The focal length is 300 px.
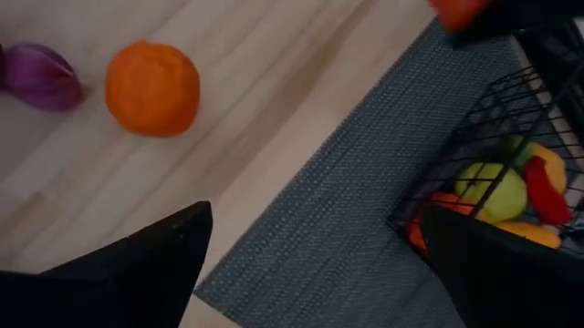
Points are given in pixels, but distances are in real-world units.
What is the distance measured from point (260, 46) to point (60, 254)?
262mm

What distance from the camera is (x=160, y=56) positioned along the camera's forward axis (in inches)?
8.35

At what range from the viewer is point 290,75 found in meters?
0.306

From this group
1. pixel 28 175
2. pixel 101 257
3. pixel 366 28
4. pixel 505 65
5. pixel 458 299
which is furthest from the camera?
pixel 505 65

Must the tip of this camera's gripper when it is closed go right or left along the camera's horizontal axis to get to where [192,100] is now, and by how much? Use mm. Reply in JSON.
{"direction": "left", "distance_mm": 89}

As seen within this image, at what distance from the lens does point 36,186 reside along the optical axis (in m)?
0.244

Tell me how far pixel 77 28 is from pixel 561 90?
1.390ft

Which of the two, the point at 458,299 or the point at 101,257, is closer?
the point at 101,257

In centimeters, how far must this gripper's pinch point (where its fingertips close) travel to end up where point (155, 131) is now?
16.4

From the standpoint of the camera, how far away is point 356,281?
35.3cm

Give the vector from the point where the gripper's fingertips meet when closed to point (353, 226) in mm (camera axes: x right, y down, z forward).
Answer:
(59, 50, 236)

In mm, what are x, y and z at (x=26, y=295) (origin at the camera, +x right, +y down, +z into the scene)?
(-35, 17, 38)

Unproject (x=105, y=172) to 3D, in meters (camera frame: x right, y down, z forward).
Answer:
(-0.167, 0.005, 0.259)

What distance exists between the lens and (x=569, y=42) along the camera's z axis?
1.299 ft

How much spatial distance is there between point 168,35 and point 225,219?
0.594 feet

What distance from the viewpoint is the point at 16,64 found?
0.199 metres

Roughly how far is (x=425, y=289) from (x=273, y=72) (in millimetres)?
337

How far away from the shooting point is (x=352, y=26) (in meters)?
0.324

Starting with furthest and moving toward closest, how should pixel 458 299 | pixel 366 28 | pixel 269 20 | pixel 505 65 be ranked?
pixel 505 65 → pixel 366 28 → pixel 269 20 → pixel 458 299

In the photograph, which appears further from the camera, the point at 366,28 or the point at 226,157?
the point at 366,28

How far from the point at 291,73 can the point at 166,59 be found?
13.1 centimetres

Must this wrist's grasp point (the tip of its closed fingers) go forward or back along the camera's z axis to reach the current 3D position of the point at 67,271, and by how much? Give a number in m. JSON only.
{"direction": "back", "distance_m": 0.052}

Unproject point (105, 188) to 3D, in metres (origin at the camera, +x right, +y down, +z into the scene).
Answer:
(-0.168, 0.019, 0.260)

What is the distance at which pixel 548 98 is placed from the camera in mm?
432

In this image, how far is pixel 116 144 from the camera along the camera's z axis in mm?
260

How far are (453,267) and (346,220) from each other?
25.4cm
